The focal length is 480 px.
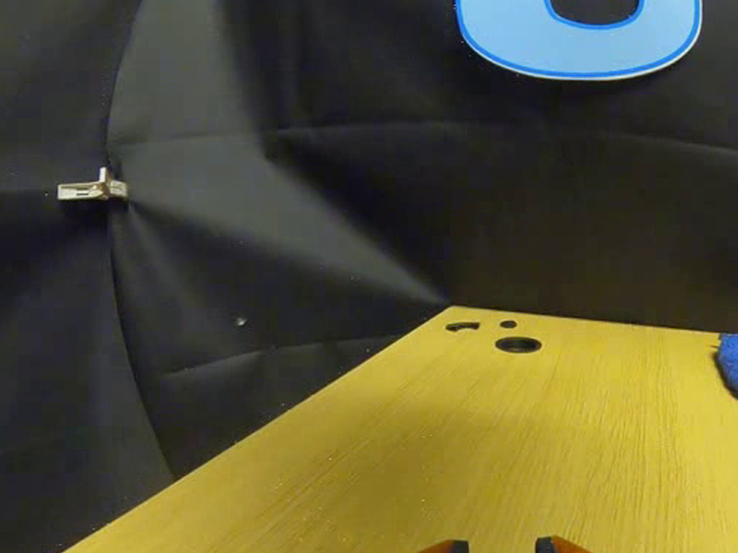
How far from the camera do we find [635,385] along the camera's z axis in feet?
1.393

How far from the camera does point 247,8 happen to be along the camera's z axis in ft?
2.117

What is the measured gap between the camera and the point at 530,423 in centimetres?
37.0

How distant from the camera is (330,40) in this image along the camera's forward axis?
625 mm

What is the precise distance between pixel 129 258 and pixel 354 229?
0.345 meters

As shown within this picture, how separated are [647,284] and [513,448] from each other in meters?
0.367

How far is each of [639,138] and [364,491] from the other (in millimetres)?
514

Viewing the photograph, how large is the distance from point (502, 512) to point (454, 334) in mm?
407

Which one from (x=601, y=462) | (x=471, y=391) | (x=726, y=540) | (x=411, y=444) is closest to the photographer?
(x=726, y=540)

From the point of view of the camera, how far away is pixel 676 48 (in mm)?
414

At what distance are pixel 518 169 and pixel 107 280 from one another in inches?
22.76

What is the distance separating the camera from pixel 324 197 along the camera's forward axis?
2.374 ft

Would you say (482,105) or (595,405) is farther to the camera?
(482,105)

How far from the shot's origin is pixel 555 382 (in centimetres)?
45.3

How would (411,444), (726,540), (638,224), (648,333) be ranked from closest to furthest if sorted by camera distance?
(726,540) < (411,444) < (638,224) < (648,333)

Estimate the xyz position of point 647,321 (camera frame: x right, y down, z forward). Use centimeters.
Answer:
(37.7, 6.5, 57.4)

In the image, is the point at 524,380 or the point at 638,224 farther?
the point at 638,224

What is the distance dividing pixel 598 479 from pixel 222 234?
2.025 feet

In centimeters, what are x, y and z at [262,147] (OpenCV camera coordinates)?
(-17.5, -22.7, 71.3)

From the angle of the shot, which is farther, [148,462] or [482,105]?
[148,462]

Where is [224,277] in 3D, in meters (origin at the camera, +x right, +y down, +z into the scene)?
(-0.226, -0.004, 0.720)

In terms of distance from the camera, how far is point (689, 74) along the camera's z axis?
0.420 m

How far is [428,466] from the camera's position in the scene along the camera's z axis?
0.314m
